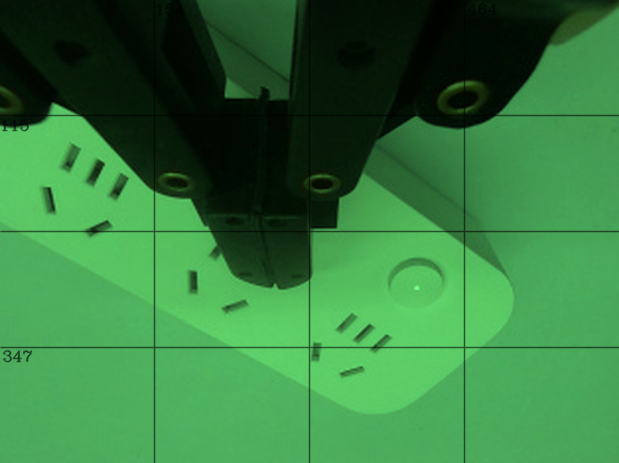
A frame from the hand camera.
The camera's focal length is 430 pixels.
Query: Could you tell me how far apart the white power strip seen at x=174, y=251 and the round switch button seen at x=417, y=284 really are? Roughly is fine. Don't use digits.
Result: Sixty-four millimetres.
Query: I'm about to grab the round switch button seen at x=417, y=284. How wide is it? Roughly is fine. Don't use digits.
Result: Fourteen millimetres.
